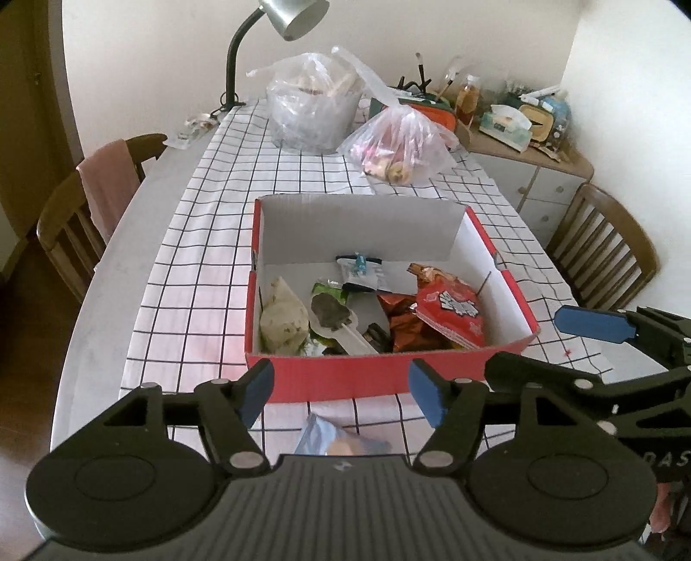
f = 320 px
Q1. Depth reading at the spot at (327, 100)? A rough figure will do. Write numbers in words.
A1. Five hundred eighty-two millimetres.

Q2. How far is the spot at (204, 352) from me, looking through this camera? A rough figure will do. Write numbers in words.
A2. Three hundred thirty-three millimetres.

Q3. Estimate how far from the lens the spot at (400, 269) is. A rough figure will do. Write numbers in words.
A3. Four hundred fifty-two millimetres.

Q4. Depth estimate for the spot at (263, 435), please. A rough figure will do. Write numbers in words.
A4. Two hundred eighty-four millimetres.

Q5. the depth at the spot at (127, 410)? A rough figure will do. Write numbers in words.
A5. Seventy-five millimetres.

Q6. Depth reading at the spot at (134, 261)? A rough figure will do. Write numbers in words.
A6. Four hundred six millimetres.

Q7. What's the depth of the spot at (173, 289) in this frame? A rough figure will do. Write numbers in words.
A7. Three hundred eighty-two millimetres.

